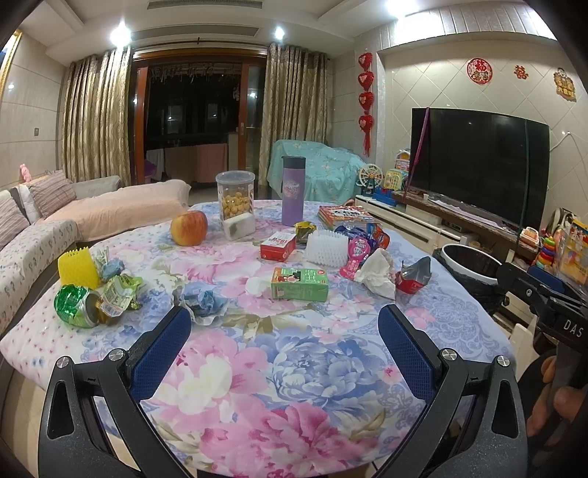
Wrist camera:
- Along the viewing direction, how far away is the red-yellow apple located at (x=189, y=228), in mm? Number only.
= 476
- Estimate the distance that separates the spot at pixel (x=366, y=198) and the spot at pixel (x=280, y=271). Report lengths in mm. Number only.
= 1870
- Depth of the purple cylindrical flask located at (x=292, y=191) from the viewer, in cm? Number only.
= 61.1
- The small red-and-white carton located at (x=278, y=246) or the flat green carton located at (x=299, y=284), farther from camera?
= small red-and-white carton
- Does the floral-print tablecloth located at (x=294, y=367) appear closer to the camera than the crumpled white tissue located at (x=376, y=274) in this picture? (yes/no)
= Yes
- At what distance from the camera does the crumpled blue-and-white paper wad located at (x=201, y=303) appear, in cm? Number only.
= 27.0
